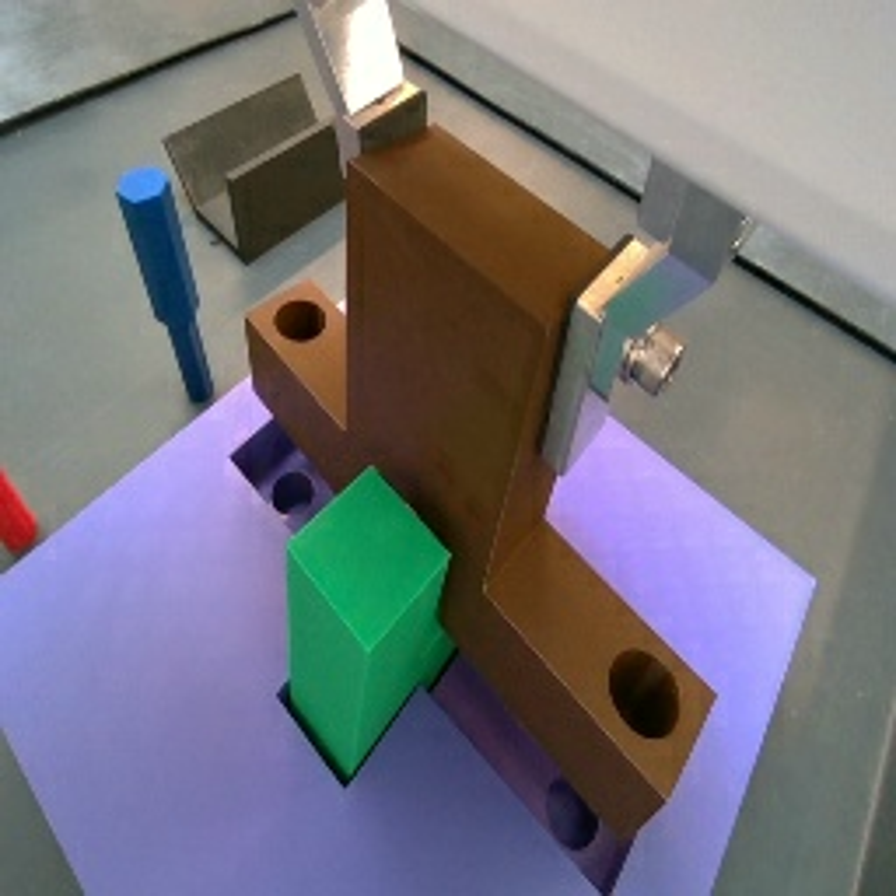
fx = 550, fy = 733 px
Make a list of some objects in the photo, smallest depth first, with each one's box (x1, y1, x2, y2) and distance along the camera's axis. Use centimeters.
1. green block: [287, 469, 452, 777]; 13.9 cm
2. purple board: [0, 385, 812, 896]; 18.8 cm
3. blue peg: [116, 168, 214, 402]; 23.6 cm

